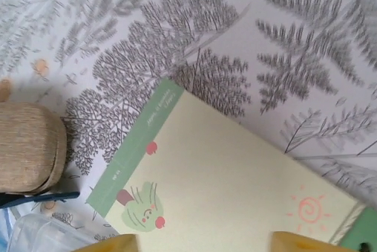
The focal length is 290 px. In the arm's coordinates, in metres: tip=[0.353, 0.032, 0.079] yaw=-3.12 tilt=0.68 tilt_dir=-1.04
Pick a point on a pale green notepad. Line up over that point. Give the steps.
Pale green notepad: at (236, 195)
Going straight down, the gripper lands at: (245, 221)
Gap right in the image ≈ -0.004 m
Gap up in the image ≈ 0.013 m
Image right, in the arm's axes = (cos(yaw), sin(yaw)) = (cos(-3.12), sin(-3.12)) = (-1.000, -0.022)
Image up, in the arm's axes = (-sin(yaw), cos(yaw)) = (0.022, -1.000)
Move = gap right × image right + gap up × image up = -0.004 × (-1.000, -0.022) + 0.013 × (0.022, -1.000) = (0.004, -0.013) m
Target = tip + move = (0.353, 0.032) + (0.004, -0.013) = (0.357, 0.019) m
Length of the move = √(0.004² + (-0.013)²) = 0.014 m
Already lined up (within 0.02 m)? 0.014 < 0.02, so yes
